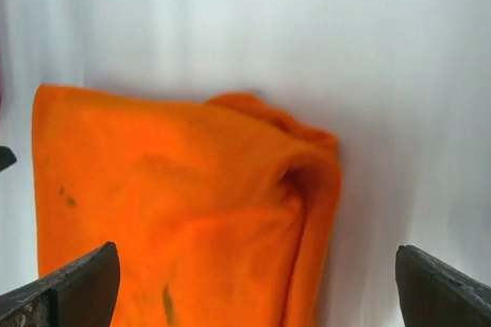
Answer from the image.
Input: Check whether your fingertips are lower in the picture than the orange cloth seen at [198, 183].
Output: yes
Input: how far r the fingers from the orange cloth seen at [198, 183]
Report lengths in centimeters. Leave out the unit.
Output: 7.1
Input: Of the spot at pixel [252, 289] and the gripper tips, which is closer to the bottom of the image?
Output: the spot at pixel [252, 289]
